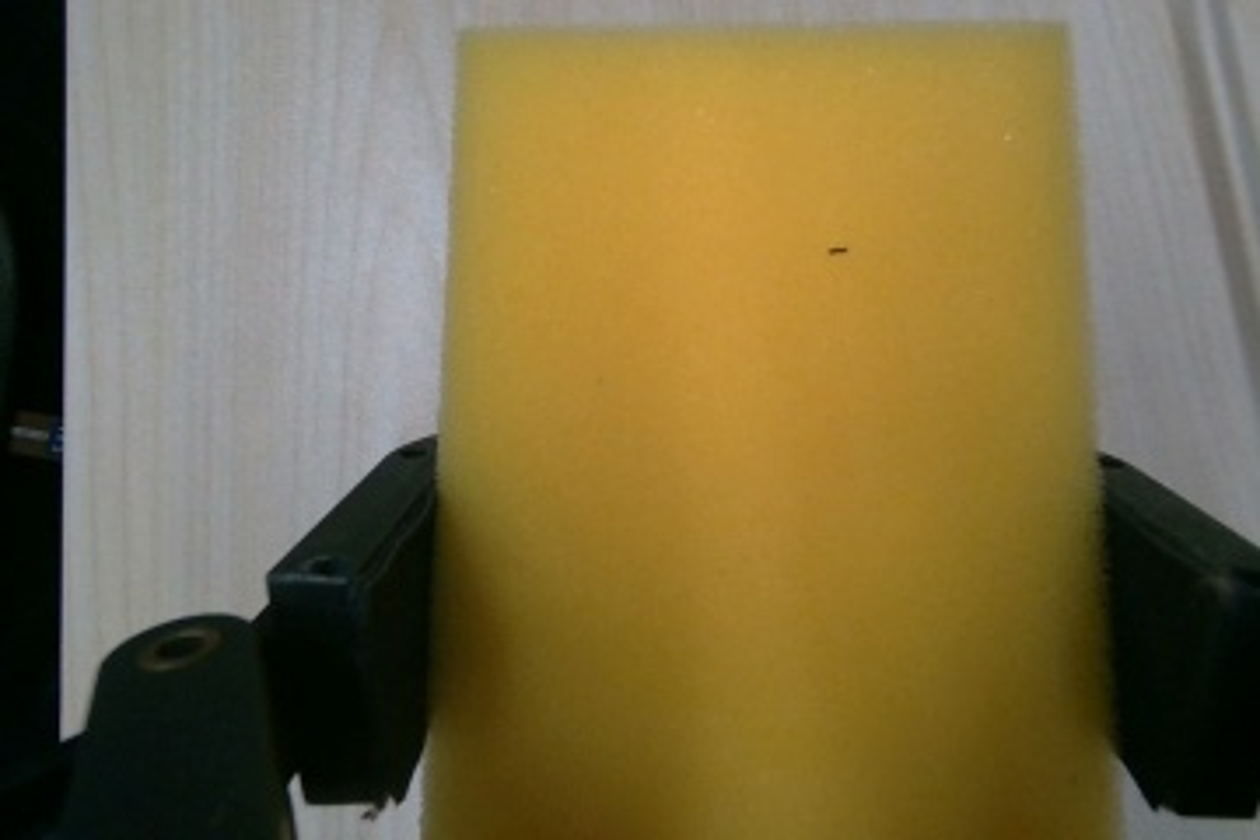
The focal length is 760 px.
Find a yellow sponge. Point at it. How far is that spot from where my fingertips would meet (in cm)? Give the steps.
Where the fingertips would meet: at (730, 478), depth ~ 11.2 cm
Yellow sponge: at (771, 628), depth ~ 6.7 cm
Ahead = object depth - fingertip depth = 6.7 - 11.2 = -4.5 cm
Right of the fingertips ~ 0.0 cm
Down from the fingertips ~ 1.0 cm
Total distance = sqrt(ahead**2 + right**2 + down**2) = sqrt((-4.5)**2 + 0.0**2 + 1.0**2) = 4.6 cm
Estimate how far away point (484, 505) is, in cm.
7.0
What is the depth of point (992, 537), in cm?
6.8
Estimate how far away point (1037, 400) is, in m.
0.069
